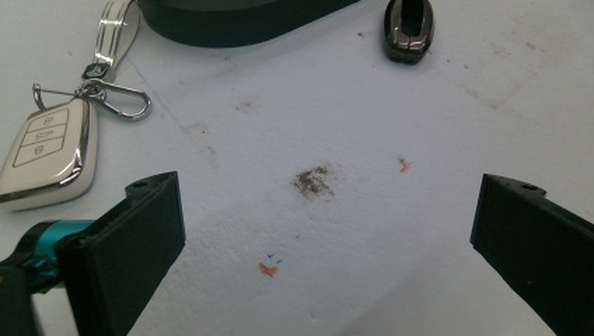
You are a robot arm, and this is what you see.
Which is nearer to the camera, would you say: the spot at (377, 129) or the white key @ (44, 158)?
1. the spot at (377, 129)
2. the white key @ (44, 158)
2.
Which is nearer to the camera, would you say: the spot at (143, 14) or the spot at (301, 133)?
1. the spot at (301, 133)
2. the spot at (143, 14)
1.
From this vantage point, how far off is the spot at (227, 262)?
1. 143 mm
2. 75 mm
3. 272 mm
4. 519 mm
1.
how far away is the spot at (590, 123) from the camera in this shot
1. 142 mm
2. 205 mm
2.
